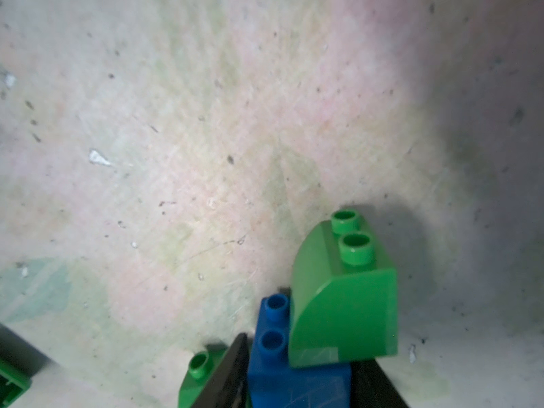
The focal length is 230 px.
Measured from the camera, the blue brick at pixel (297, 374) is 7 cm away.
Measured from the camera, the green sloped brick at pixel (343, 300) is 6 cm away.
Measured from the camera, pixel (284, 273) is 9 cm away.
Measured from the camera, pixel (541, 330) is 9 cm away.
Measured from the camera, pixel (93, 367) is 12 cm away.
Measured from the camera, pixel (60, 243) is 10 cm away.
